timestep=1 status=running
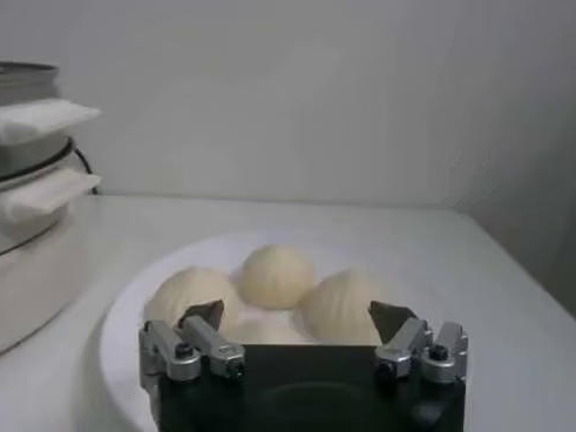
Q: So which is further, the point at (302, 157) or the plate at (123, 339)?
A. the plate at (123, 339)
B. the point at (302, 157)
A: B
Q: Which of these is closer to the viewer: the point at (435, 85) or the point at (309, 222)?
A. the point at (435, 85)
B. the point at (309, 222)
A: A
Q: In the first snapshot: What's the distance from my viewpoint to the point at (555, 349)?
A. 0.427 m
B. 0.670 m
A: A
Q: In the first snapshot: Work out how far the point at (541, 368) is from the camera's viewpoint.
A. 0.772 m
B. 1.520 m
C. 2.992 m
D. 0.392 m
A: D
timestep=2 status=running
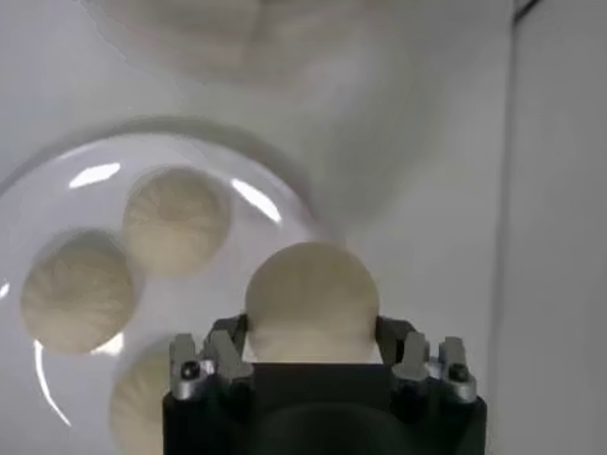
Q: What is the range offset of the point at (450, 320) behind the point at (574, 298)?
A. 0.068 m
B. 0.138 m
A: B
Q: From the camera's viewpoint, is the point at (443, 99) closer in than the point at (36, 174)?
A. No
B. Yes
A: A
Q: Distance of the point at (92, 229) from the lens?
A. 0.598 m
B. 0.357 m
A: B
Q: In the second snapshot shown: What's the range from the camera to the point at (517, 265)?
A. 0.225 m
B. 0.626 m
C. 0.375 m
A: C
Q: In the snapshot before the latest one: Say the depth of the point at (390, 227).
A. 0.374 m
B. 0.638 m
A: B
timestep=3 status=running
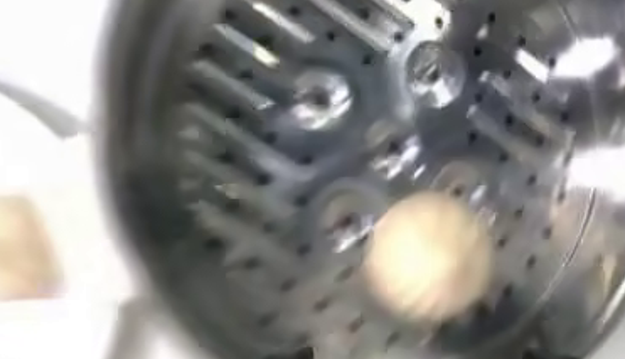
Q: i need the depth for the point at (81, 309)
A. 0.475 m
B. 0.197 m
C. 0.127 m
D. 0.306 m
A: A
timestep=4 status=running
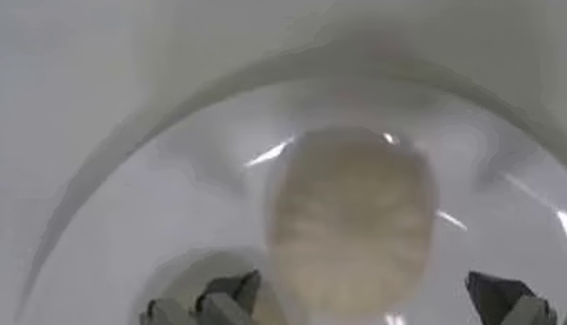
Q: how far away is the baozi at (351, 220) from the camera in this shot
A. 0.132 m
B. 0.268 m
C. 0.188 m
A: B
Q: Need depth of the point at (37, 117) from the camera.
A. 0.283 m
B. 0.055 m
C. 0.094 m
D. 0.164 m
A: A
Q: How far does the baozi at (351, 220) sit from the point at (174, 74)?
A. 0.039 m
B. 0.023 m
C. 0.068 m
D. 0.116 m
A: D
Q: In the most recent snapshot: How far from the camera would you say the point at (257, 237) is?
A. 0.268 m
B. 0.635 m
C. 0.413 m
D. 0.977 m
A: A
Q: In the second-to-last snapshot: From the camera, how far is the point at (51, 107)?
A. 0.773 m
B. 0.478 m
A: B
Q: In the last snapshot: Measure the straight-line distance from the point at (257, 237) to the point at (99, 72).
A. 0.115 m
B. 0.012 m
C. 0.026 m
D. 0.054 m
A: A
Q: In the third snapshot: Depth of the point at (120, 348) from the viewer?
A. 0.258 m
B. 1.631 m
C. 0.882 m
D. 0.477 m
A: D
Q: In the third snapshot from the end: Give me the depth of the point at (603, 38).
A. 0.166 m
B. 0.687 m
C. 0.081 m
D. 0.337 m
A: D
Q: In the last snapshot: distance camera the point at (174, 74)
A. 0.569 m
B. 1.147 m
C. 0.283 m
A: C
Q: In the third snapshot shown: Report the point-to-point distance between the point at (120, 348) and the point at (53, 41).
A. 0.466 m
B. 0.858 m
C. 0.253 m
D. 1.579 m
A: C
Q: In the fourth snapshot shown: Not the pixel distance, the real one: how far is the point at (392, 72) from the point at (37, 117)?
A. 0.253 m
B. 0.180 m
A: B
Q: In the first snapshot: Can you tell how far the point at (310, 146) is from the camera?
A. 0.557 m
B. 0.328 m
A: A
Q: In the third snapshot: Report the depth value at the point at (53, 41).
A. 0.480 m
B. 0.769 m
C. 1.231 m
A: A
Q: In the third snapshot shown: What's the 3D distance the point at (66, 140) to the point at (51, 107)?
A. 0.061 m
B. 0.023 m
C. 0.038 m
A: C
